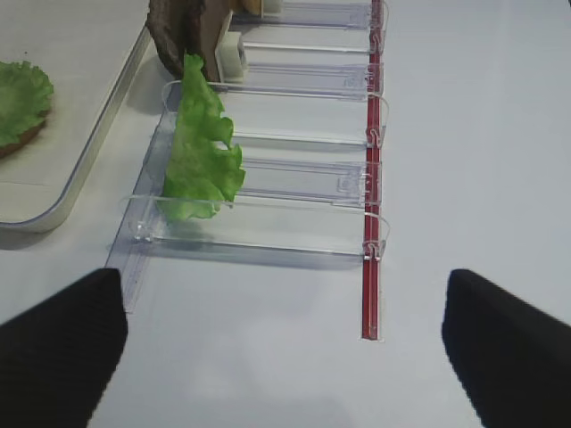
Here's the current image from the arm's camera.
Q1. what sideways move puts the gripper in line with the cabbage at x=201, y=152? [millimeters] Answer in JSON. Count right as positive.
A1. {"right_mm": -55}

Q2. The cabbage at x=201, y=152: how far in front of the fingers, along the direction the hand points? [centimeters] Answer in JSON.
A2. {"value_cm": 17.0}

